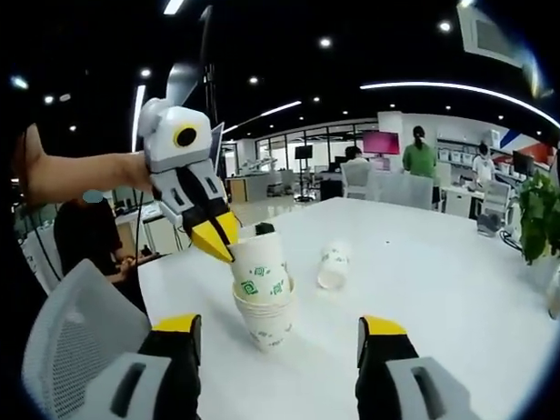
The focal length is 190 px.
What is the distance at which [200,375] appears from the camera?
0.528 feet

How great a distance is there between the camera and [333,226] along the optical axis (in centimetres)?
69.9

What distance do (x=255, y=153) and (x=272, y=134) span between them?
0.798 metres

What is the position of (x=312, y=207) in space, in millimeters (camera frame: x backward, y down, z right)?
(-1026, -13, 174)

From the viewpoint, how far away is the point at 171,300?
0.317m

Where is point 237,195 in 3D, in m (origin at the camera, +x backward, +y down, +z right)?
(-5.157, -0.392, -1.152)

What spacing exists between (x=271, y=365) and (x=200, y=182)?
247 millimetres

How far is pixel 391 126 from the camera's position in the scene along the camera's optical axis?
3.740 m

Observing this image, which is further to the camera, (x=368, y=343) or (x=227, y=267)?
(x=227, y=267)

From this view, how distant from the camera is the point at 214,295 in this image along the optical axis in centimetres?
33.8

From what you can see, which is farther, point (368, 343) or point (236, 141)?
point (236, 141)

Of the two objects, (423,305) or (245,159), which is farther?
(245,159)

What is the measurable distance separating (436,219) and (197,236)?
0.983 meters

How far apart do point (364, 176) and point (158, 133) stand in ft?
7.265

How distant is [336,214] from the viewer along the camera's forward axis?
0.869 m

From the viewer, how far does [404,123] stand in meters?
3.558

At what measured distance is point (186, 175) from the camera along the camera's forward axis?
0.700 feet
